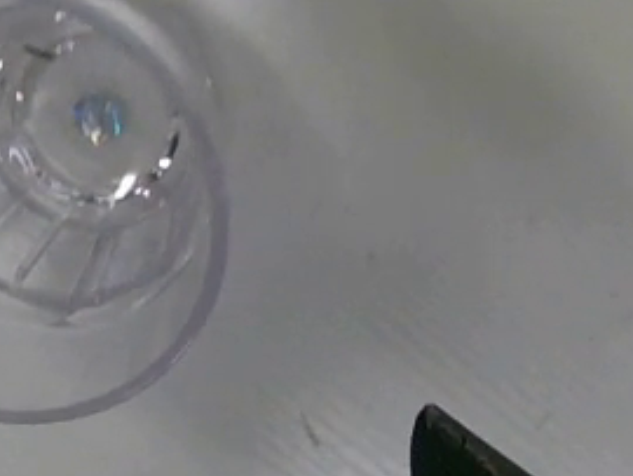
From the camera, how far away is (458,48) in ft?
0.784

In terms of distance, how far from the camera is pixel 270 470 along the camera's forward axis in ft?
0.916

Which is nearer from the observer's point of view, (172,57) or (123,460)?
(172,57)

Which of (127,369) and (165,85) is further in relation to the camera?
(127,369)

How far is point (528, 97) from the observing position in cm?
24.3

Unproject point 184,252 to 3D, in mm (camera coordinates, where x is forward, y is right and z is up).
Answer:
(256, -37, -4)

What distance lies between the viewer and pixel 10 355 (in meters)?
0.266

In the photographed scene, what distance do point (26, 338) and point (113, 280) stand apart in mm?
33

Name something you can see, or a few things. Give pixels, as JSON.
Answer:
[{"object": "small clear plastic cup", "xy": [5, 205]}]

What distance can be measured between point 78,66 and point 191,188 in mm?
43

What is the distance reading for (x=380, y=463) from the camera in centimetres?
27.9

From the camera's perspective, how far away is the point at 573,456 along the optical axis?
0.277 metres

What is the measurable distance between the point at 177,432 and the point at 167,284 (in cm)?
4.9

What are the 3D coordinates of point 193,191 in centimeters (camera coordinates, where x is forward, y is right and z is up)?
(25.0, -3.4, 1.3)

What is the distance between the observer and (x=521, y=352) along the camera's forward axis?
10.49 inches

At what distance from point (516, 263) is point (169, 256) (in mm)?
95

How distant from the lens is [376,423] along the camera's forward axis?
10.78 inches

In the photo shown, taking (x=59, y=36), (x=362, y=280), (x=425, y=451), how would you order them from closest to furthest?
(x=425, y=451) → (x=59, y=36) → (x=362, y=280)
